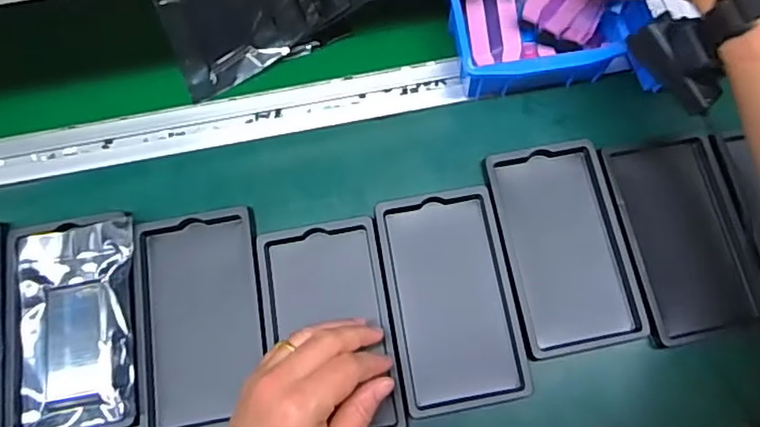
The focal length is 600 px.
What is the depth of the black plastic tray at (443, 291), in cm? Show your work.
Endpoints: (425, 197), (470, 404)
Real size ~ 16.5 cm
Size in the image = sqrt((470 - 425)**2 + (404 - 197)**2) = 212 px
Distance = focal length * real size / size in the image = 600 * 16.5 / 212 = 46.7 cm
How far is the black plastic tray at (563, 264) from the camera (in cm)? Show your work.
Endpoints: (538, 149), (587, 346)
Real size ~ 16.2 cm
Size in the image = sqrt((587 - 538)**2 + (346 - 149)**2) = 203 px
Distance = focal length * real size / size in the image = 600 * 16.2 / 203 = 47.9 cm
